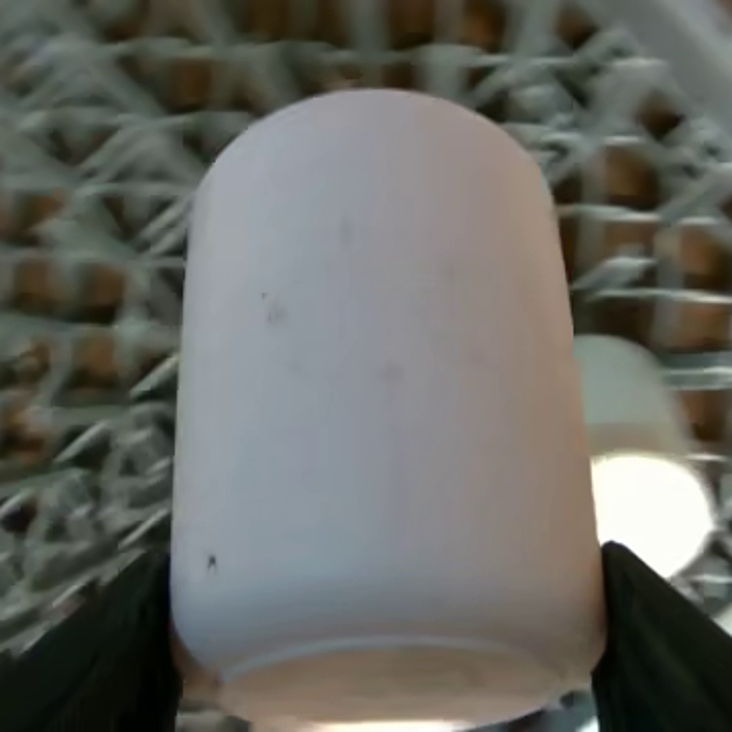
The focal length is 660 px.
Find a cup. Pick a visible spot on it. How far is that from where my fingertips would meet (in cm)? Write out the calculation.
Where the fingertips would meet: pixel (370, 605), depth ≈ 9.5 cm
Cup: pixel (375, 367), depth ≈ 7.8 cm
Ahead = object depth − fingertip depth = 7.8 − 9.5 = -1.7 cm
Right of the fingertips ≈ 0.1 cm
Down from the fingertips ≈ -3.4 cm
Straight-line distance = √(ahead² + right² + down²) = √((-1.7)² + 0.1² + (-3.4)²) = 3.8 cm
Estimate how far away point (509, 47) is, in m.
0.32
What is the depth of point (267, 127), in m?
0.10
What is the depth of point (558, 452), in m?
0.09
